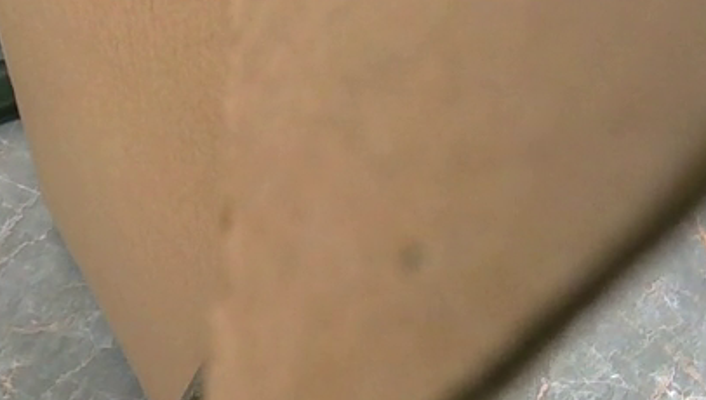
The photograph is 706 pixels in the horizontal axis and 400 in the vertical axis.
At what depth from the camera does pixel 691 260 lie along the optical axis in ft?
1.319

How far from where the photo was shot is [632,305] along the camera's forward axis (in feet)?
1.238

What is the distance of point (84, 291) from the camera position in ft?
1.048

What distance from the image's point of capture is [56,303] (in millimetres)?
314

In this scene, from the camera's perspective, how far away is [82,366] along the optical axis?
0.300 metres
